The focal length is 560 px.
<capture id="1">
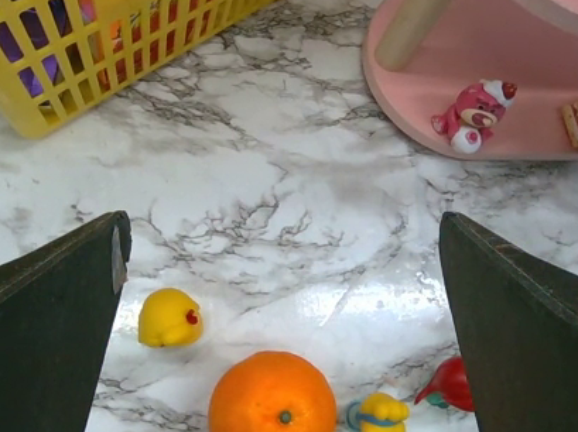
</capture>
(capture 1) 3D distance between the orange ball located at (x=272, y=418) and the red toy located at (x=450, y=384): 12.7 centimetres
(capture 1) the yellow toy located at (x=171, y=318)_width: 3.8 centimetres
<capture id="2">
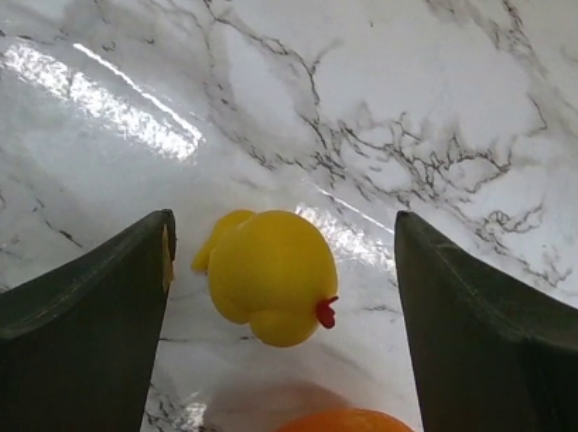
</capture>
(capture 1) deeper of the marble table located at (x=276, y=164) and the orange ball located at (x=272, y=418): The marble table
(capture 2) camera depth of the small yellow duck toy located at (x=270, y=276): 14.9 centimetres
